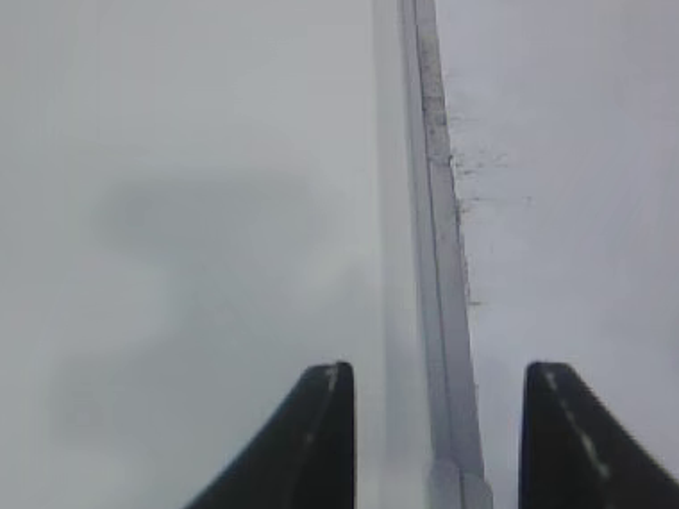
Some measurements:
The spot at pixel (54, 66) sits 45.4 cm from the camera.
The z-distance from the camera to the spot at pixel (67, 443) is 33.3 cm.
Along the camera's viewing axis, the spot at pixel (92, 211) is 39.6 cm out.
